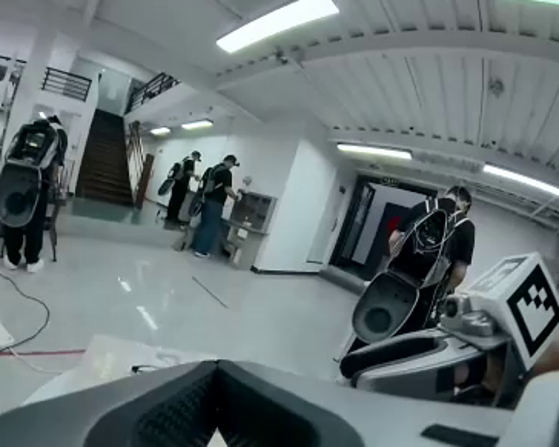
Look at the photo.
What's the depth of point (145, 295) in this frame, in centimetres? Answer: 176.4 centimetres, roughly.
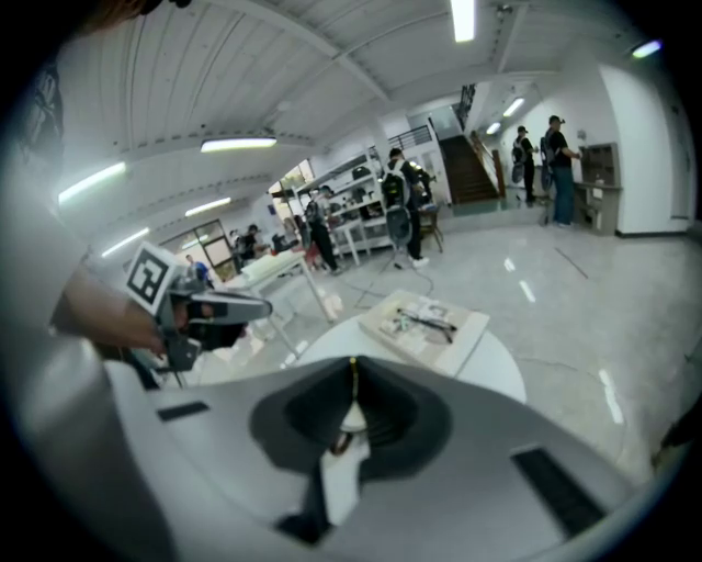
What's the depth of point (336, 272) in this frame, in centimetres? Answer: 294.6 centimetres, roughly.
